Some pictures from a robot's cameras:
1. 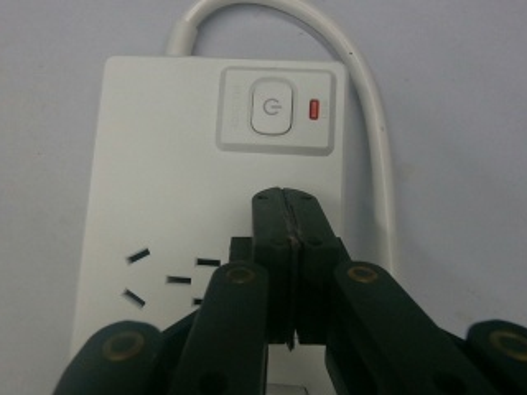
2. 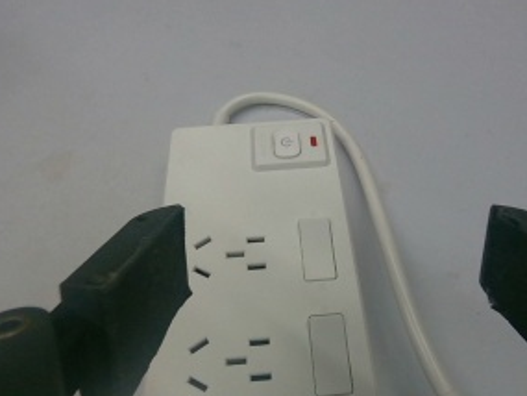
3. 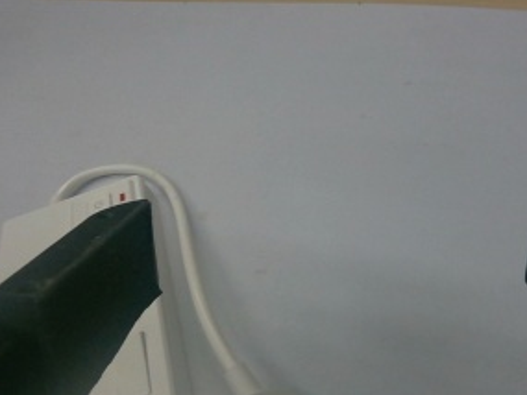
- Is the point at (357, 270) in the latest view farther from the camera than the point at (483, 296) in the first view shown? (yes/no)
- Yes.
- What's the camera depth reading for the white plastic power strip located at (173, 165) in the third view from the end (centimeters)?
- 11.9cm.
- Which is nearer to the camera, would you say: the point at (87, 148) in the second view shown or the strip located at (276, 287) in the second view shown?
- The strip located at (276, 287) in the second view shown.
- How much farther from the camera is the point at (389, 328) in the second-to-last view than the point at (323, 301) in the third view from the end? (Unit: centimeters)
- 10.2cm.
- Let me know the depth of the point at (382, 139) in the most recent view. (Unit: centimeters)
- 27.4cm.
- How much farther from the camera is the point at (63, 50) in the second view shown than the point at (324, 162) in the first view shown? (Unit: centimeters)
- 18.3cm.
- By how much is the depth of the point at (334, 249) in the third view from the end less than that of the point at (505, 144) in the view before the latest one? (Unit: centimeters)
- 15.1cm.
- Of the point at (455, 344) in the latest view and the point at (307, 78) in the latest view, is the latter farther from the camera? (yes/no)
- Yes.
